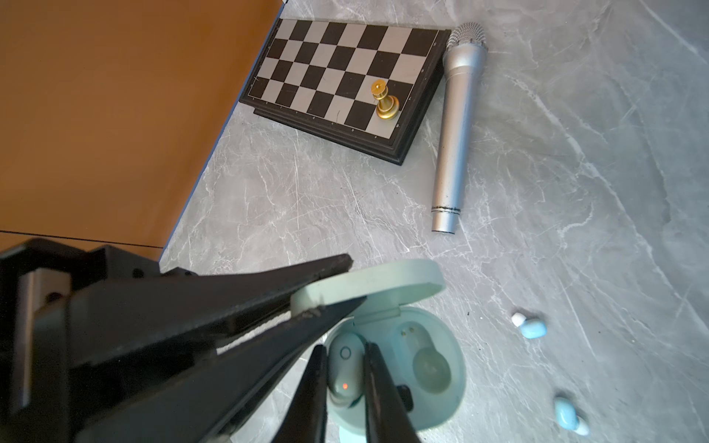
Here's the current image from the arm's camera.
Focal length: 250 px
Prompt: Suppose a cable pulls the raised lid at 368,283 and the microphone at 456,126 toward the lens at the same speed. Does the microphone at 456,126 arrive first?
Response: no

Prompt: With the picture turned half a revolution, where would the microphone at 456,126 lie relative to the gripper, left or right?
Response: left

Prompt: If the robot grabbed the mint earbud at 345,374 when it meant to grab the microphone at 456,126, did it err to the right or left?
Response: left

